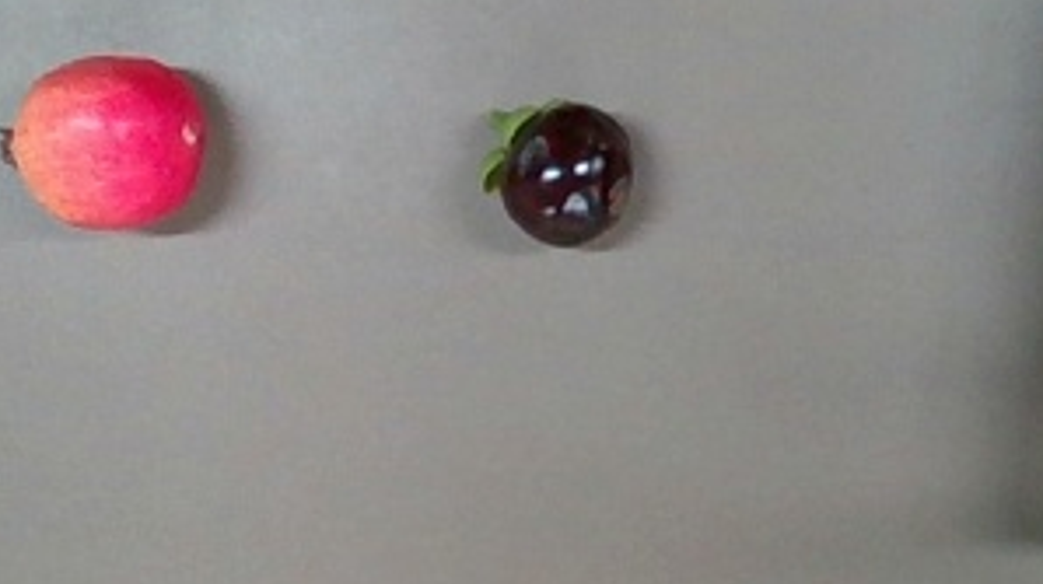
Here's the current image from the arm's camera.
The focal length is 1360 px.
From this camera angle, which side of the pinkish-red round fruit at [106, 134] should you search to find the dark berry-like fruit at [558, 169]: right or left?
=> right
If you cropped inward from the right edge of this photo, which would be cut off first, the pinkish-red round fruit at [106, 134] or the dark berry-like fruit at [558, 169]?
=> the dark berry-like fruit
